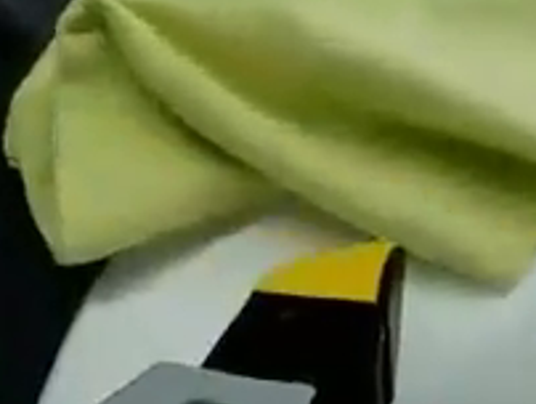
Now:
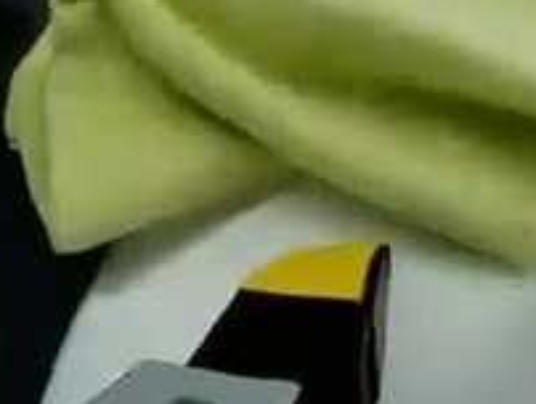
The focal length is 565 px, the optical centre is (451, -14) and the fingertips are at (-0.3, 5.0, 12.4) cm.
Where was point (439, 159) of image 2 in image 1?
[422, 190]
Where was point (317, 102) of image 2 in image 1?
[313, 135]
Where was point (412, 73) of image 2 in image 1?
[399, 109]
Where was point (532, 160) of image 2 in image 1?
[506, 193]
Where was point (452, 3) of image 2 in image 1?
[435, 44]
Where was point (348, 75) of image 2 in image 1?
[342, 110]
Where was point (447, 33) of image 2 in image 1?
[431, 74]
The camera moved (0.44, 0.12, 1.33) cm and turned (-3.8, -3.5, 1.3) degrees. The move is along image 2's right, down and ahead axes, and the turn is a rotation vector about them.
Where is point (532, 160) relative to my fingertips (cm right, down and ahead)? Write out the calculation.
Same point in image 1: (506, 193)
Lens distortion: too large to triangulate
Depth by eye ≈ 13.7 cm
Right of the camera ≈ 2.0 cm
Down from the camera ≈ 4.4 cm
From the fingertips = (right, down, depth) - fingertips = (2.0, 4.4, 13.7) - (-0.3, 5.0, 12.4) = (2.3, -0.6, 1.3) cm
Between the fingers? maybe
